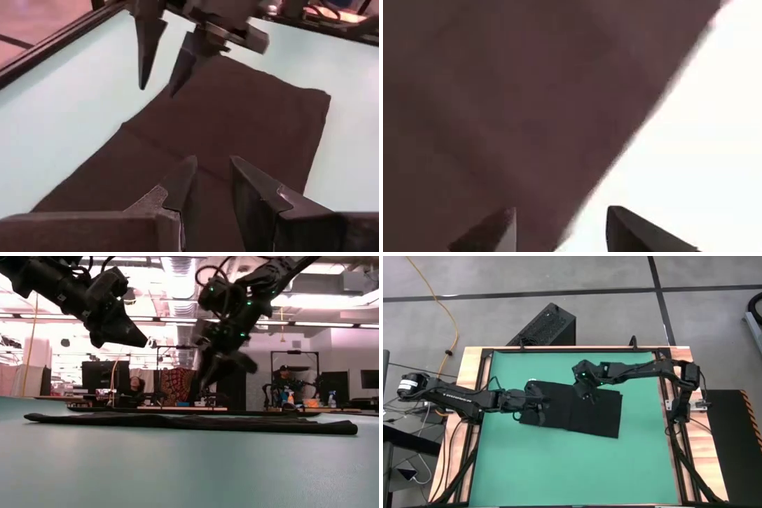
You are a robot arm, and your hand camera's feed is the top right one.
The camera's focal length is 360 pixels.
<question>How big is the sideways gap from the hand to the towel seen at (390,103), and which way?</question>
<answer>Left by 0.072 meters.</answer>
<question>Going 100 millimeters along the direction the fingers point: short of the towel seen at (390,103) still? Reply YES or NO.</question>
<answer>NO.</answer>
